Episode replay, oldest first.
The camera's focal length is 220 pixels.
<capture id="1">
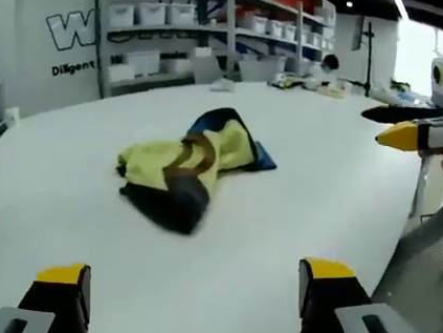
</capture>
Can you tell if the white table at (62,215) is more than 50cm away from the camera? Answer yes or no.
no
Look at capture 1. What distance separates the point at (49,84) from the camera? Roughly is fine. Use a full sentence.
The point at (49,84) is at a depth of 183cm.
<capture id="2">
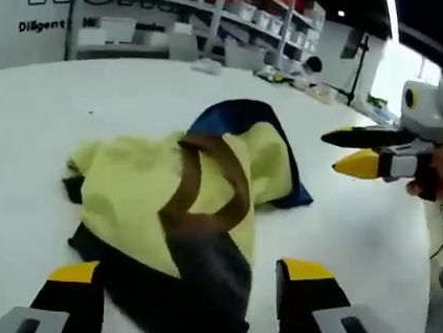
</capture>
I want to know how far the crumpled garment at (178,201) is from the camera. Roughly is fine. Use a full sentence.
The image puts the crumpled garment at (178,201) at a depth of 17cm.
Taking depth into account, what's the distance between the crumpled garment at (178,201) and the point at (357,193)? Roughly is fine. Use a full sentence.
The crumpled garment at (178,201) and the point at (357,193) sit about 33cm from each other.
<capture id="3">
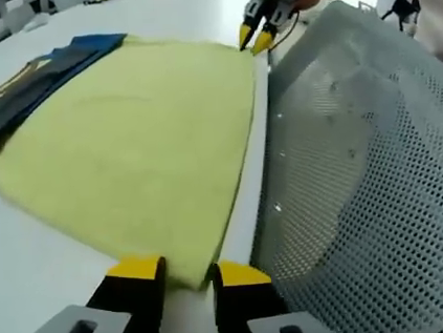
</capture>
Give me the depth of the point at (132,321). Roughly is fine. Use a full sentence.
Measured from the camera, the point at (132,321) is 6cm away.
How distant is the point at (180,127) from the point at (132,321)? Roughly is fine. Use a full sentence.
distance from the point at (132,321) to the point at (180,127) is roughly 17cm
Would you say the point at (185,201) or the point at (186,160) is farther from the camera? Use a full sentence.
Comparing the point at (185,201) with the point at (186,160), the object at greater depth is the point at (186,160).
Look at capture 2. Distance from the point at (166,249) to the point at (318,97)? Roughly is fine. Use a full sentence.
The actual distance between the point at (318,97) and the point at (166,249) is close to 134cm.
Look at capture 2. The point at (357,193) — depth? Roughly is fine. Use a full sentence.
The camera sees the point at (357,193) at a depth of 34cm.
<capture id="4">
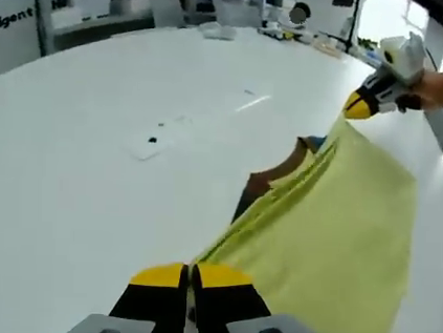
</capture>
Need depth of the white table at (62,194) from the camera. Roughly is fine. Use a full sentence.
The depth of the white table at (62,194) is 17cm.
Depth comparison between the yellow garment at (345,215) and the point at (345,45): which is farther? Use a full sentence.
Looking at the yellow garment at (345,215) and the point at (345,45), the one further back is the point at (345,45).
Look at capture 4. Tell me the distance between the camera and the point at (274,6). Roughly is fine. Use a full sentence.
The point at (274,6) is at a depth of 324cm.
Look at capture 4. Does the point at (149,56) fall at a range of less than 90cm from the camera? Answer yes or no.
yes
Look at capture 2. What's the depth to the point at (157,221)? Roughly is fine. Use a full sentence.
The point at (157,221) lies at roughly 14cm from the camera.
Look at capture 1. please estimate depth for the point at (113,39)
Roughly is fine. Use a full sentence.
The scene depth at the point at (113,39) is 209cm.
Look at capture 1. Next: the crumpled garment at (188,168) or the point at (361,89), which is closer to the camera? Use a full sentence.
Of the point at (361,89) and the crumpled garment at (188,168), the one nearer the lens is the crumpled garment at (188,168).
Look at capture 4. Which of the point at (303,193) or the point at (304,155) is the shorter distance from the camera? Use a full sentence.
Of the point at (303,193) and the point at (304,155), the shallower in depth is the point at (303,193).
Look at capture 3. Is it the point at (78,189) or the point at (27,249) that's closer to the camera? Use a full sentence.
The nearer to the camera, of the point at (78,189) and the point at (27,249), is the point at (27,249).
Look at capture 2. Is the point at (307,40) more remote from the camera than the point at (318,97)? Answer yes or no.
yes
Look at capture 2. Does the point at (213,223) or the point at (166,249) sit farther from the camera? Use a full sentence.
Of the point at (213,223) and the point at (166,249), the one farther from the camera is the point at (213,223).
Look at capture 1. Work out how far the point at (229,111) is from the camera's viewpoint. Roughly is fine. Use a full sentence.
Looking through the camera, the point at (229,111) is about 42cm away.
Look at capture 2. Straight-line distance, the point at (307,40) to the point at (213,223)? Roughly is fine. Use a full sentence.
The point at (307,40) and the point at (213,223) sit about 479cm from each other.
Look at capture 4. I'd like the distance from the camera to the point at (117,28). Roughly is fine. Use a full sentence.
The distance between the lens and the point at (117,28) is 176cm.
